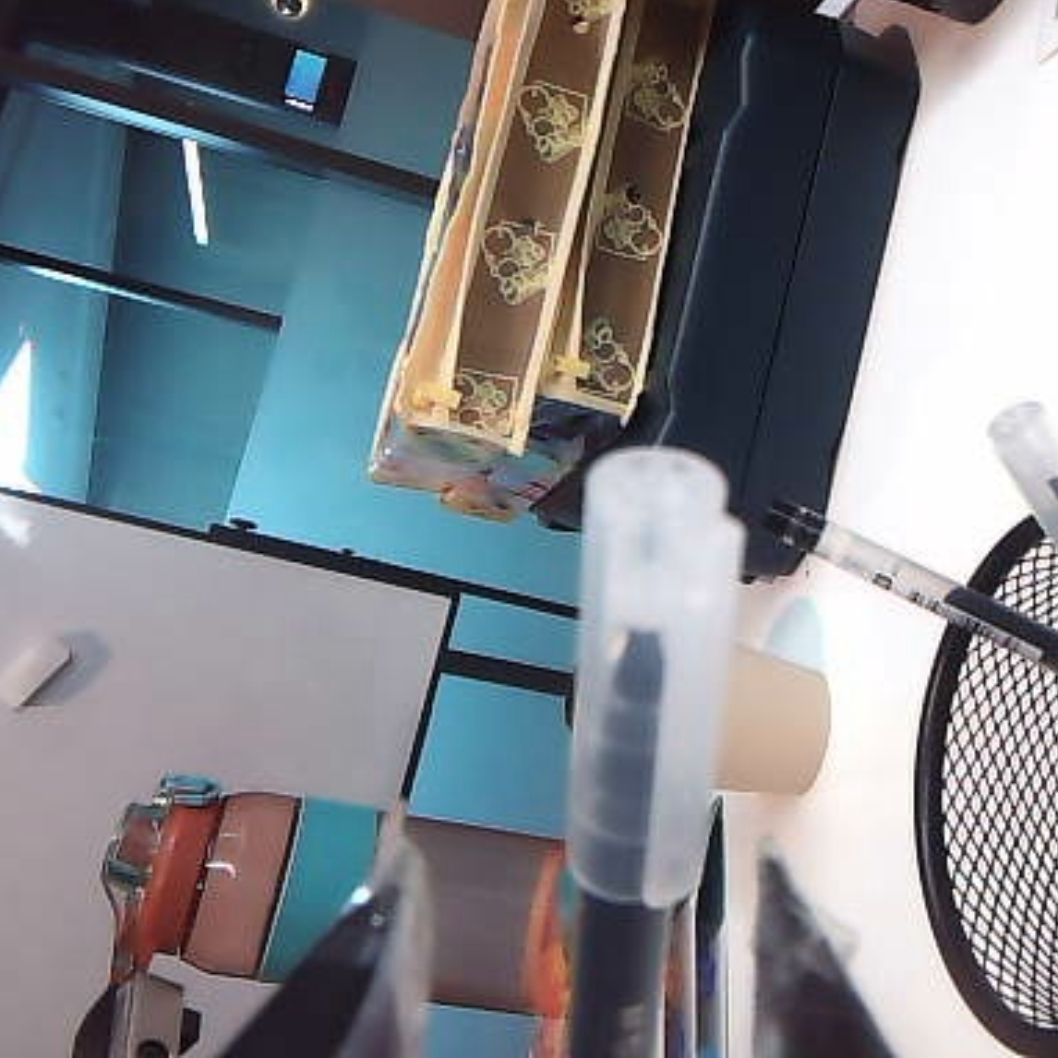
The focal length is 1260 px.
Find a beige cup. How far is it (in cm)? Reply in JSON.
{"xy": [779, 704], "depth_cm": 51.9}
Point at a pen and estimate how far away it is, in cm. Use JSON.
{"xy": [663, 538], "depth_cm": 8.3}
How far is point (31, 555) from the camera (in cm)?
251.2
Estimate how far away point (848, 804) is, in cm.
49.1
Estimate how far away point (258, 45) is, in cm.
393.6
